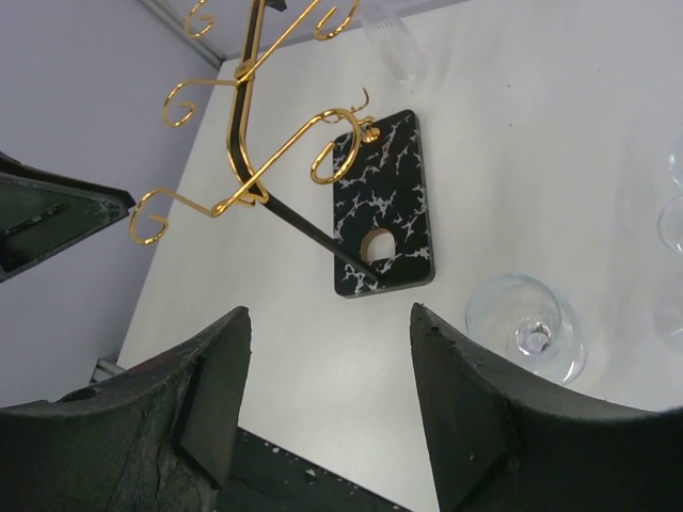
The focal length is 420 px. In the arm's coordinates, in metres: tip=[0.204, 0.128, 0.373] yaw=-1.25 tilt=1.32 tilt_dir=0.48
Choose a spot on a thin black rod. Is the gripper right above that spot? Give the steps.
Thin black rod: at (273, 205)
Where the gripper would land: (516, 396)
Error right in the image ~ -0.146 m
Error up in the image ~ 0.155 m
Image right, in the arm's axes = (cos(yaw), sin(yaw)) = (cos(-1.25), sin(-1.25)) = (0.315, -0.949)
Image up, in the arm's axes = (-sin(yaw), cos(yaw)) = (0.949, 0.315)
Move = error right * image right + error up * image up = -0.146 * (0.315, -0.949) + 0.155 * (0.949, 0.315) = (0.101, 0.187) m
New position = tip + move = (0.204, 0.128) + (0.101, 0.187) = (0.305, 0.315) m
Distance to move = sqrt(0.101**2 + 0.187**2) = 0.213 m
Lined up (within 0.02 m)? 0.213 >= 0.02, so no
